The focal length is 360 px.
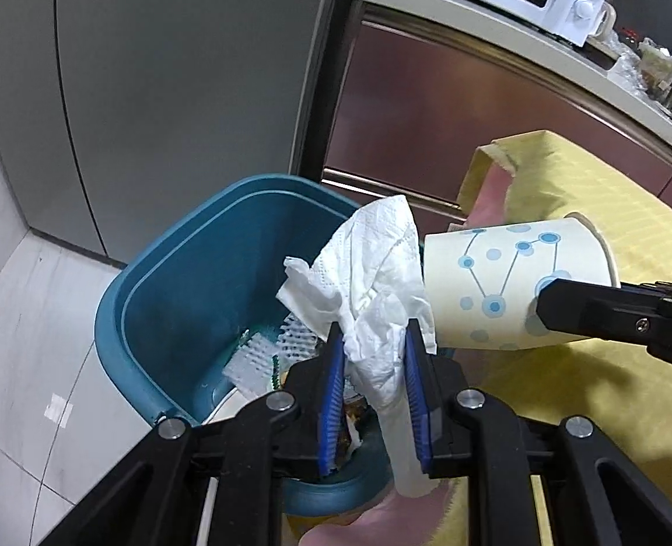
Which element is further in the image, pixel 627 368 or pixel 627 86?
pixel 627 86

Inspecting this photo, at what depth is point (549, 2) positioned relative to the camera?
470 mm

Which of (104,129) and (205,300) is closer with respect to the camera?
(205,300)

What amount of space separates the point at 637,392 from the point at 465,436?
16.1 centimetres

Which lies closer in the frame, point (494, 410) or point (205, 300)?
point (494, 410)

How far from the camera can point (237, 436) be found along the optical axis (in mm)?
72

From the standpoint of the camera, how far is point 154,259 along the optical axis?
0.687ft

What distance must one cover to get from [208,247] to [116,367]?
0.123 metres

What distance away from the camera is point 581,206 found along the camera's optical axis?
0.240 m

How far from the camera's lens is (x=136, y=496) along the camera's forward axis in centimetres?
5.5

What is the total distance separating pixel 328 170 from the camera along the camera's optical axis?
68.7 centimetres

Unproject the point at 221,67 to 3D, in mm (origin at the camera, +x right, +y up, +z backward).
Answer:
(-179, 300, -455)

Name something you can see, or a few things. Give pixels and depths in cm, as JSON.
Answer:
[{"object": "crumpled white tissue", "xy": [369, 284], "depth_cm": 12.7}, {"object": "open blue bin", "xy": [147, 307], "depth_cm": 21.6}]

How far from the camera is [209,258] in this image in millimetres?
265

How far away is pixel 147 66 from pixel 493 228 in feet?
1.916

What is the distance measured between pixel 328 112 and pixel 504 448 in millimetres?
636

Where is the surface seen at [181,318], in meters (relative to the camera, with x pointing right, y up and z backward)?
(-0.121, -0.037, -0.263)

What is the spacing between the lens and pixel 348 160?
26.15 inches
